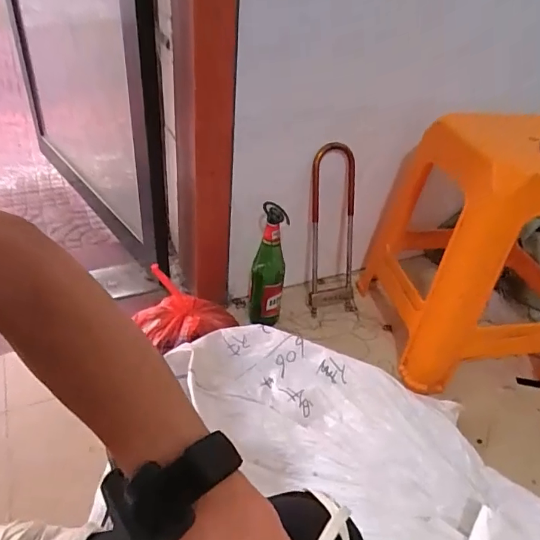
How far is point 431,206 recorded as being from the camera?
1067 mm

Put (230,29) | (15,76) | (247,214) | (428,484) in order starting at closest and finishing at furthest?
(230,29)
(428,484)
(247,214)
(15,76)

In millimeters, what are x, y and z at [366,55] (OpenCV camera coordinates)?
(127, -283, 611)

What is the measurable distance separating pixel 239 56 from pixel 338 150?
39.2 cm

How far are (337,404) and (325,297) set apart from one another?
356mm

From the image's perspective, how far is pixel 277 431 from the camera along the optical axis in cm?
68.4

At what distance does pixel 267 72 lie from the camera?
0.646 m

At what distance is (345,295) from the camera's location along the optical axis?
1.108m

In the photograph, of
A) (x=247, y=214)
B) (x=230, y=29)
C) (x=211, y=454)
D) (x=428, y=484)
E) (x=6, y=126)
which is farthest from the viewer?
(x=6, y=126)

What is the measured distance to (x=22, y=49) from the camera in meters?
1.228

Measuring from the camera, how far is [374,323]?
3.553 ft

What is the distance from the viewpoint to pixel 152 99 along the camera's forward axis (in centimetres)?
89.1

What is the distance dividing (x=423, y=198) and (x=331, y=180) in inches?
8.26

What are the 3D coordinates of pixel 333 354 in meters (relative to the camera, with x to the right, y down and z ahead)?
(0.110, 0.146, 0.799)

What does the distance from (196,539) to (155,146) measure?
2.909 ft

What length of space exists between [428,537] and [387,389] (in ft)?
0.705

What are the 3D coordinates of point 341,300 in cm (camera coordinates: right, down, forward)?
(17.0, 7.3, 110.0)

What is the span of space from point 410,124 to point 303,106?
1.098 ft

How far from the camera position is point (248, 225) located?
1.212m

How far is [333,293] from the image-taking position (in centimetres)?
109.9

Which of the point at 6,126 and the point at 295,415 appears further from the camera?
the point at 6,126

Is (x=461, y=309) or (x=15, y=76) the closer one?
(x=461, y=309)

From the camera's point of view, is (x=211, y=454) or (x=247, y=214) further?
(x=247, y=214)
